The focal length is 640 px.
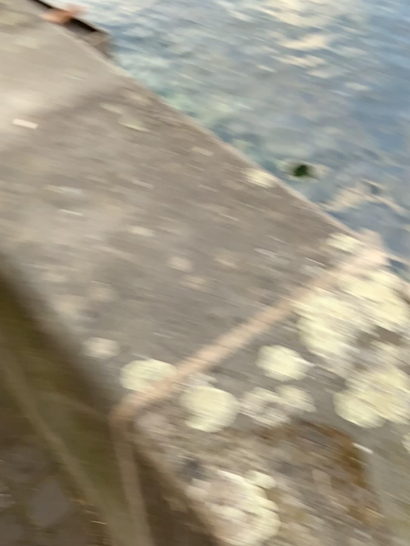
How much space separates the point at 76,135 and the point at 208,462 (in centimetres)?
66

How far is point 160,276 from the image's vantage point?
0.87m

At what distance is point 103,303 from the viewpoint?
837mm

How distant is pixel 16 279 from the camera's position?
34.9 inches

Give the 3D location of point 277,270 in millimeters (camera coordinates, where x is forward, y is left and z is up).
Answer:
(872, -98, 3)

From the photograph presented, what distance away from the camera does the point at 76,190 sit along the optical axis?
39.9 inches

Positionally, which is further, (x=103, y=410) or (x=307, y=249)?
(x=307, y=249)

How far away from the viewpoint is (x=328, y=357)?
2.52 feet

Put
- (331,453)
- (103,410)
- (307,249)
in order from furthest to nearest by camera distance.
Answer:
(307,249), (103,410), (331,453)

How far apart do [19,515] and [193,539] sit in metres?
0.77

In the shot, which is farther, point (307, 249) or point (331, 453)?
point (307, 249)

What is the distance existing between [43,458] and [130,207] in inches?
28.9

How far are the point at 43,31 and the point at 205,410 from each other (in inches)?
40.0

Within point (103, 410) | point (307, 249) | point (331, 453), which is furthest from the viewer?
point (307, 249)

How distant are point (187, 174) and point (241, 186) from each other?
9 centimetres

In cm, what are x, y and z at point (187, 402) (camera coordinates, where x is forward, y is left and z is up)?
(73, 2, -15)

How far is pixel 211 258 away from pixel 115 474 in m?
0.33

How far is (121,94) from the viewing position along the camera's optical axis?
4.00 ft

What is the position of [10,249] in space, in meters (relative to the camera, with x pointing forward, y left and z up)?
(0.91, 0.28, 0.03)

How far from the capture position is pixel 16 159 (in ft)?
3.52

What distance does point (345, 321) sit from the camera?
0.81 meters

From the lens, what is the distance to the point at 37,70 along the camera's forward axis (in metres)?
1.29
